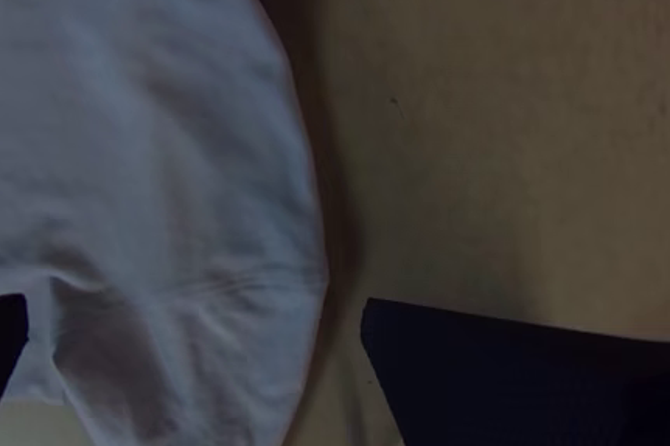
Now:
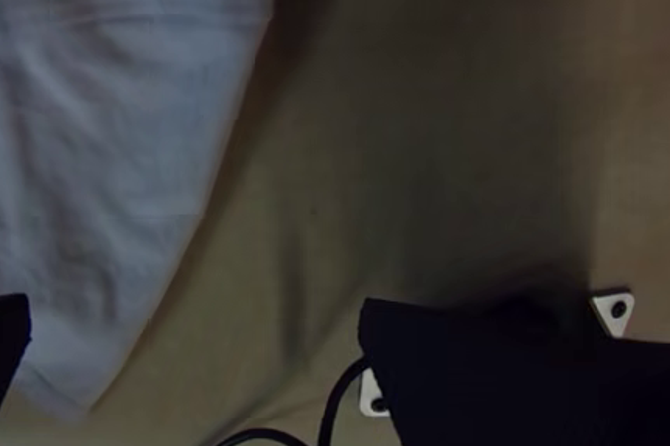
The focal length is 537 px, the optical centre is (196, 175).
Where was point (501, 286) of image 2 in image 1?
hidden
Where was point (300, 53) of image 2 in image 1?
[348, 295]
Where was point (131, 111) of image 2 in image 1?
[259, 336]
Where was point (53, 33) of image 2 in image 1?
[212, 296]
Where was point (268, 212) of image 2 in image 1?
[341, 384]
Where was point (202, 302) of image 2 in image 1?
[308, 443]
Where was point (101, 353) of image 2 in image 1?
out of view
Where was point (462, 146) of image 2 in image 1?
hidden
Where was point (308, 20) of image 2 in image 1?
[350, 277]
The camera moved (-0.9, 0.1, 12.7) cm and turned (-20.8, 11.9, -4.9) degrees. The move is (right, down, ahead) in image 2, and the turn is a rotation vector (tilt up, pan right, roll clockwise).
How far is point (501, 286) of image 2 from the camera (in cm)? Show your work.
In image 1: hidden, so can't triangulate
Estimated depth ≈ 16.7 cm
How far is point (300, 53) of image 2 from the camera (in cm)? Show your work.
In image 1: (348, 295)
Lens distortion: too large to triangulate
Estimated depth ≈ 14.4 cm
